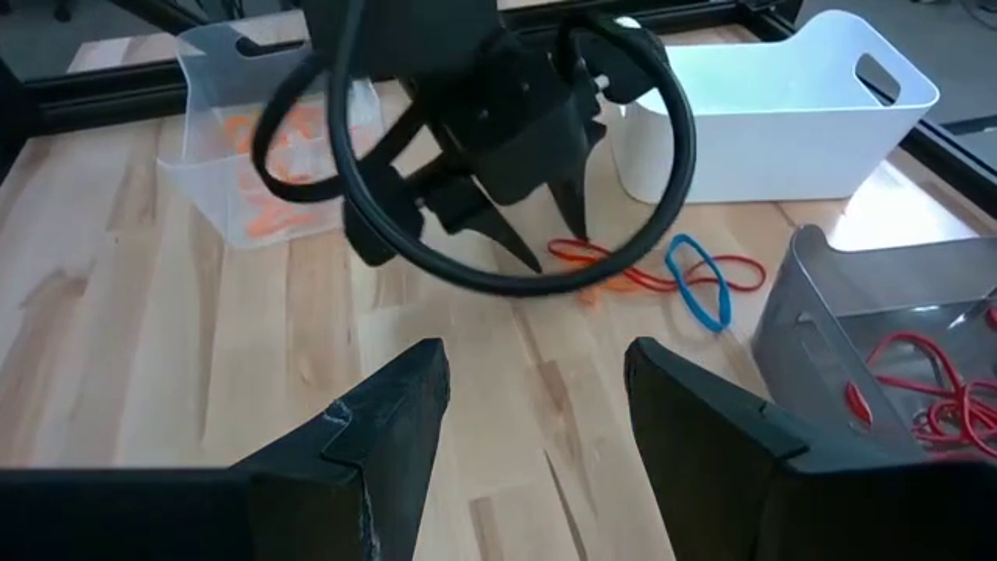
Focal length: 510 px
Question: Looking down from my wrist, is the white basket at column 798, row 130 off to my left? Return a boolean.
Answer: false

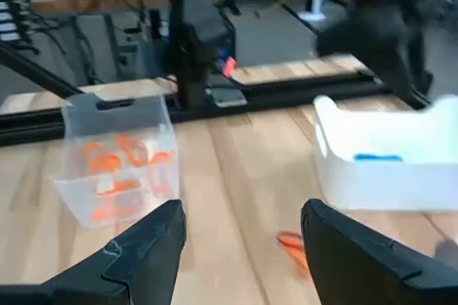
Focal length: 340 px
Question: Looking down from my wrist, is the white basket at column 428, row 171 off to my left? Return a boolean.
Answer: false

